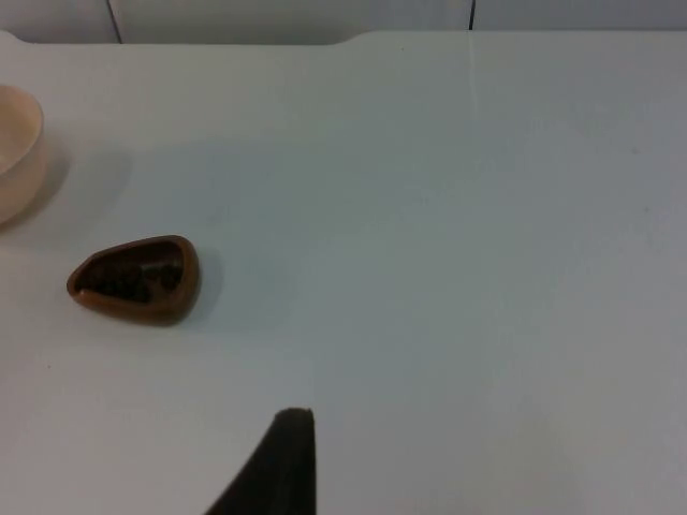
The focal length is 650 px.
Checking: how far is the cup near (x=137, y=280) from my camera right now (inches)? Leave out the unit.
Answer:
19.0
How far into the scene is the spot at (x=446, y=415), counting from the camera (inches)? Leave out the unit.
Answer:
16.6
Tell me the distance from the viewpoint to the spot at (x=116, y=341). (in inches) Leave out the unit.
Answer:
18.5
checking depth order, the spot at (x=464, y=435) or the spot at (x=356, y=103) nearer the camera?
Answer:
spot at (x=464, y=435)
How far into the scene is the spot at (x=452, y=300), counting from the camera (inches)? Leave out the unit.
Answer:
18.9
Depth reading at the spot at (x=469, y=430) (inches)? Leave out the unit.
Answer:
16.3
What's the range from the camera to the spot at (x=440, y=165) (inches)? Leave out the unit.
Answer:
22.8
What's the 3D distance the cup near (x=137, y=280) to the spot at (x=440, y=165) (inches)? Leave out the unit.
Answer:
10.8
